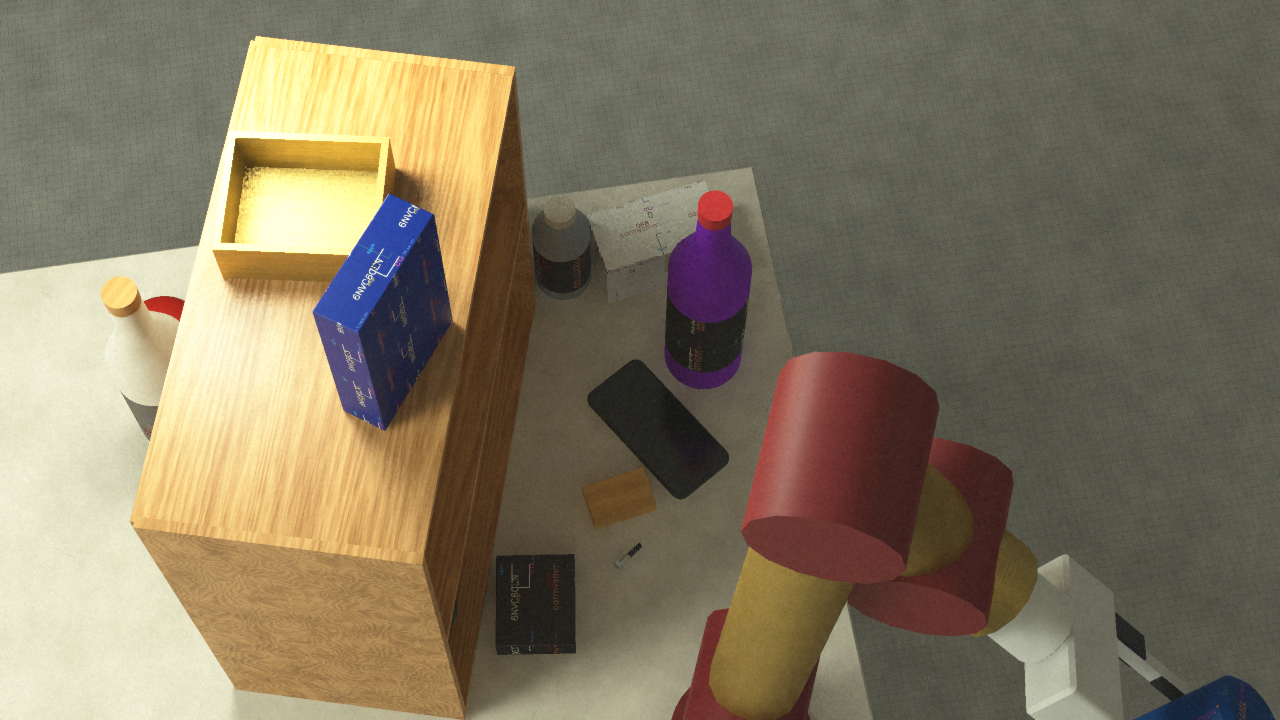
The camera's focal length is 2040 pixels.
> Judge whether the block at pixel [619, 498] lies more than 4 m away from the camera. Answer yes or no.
No.
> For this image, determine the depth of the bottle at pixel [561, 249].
1.95 m.
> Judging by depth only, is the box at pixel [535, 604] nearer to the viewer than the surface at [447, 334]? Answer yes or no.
No.
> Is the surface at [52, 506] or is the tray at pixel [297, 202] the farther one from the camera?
The surface at [52, 506].
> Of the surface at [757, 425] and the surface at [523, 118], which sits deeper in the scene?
The surface at [523, 118].
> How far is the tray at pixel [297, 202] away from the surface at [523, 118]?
1.52 m.
